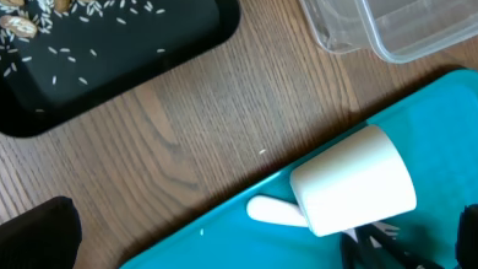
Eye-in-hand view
Input: Starting from the centre of the picture, which direction leads away from the white cup, right or left?
Output: left
Input: If someone slid the white cup farther out on the gripper's same side, would it move right or left as seen by the camera?
Output: right
